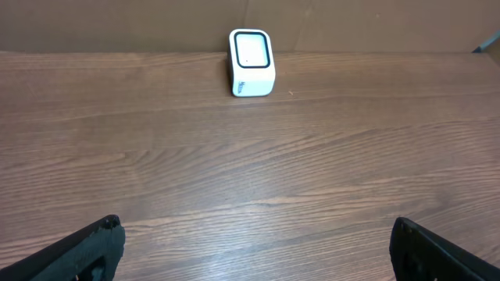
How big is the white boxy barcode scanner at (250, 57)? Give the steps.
True size ≈ 14.0 cm
Opposite edges: (247, 29), (255, 96)
Size in pixels = √((255 − 247)² + (96 − 29)²) = 67 px
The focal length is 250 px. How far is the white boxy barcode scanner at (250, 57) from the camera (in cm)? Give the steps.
Distance = focal length × true size ÷ size in pixels = 250 × 14.0 ÷ 67 = 52.2 cm
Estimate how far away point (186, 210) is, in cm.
41.7
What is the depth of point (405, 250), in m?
0.085
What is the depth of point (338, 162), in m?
0.524
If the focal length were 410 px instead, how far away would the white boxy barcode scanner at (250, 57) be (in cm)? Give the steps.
Distance = focal length × true size ÷ size in pixels = 410 × 14.0 ÷ 67 = 85.7 cm
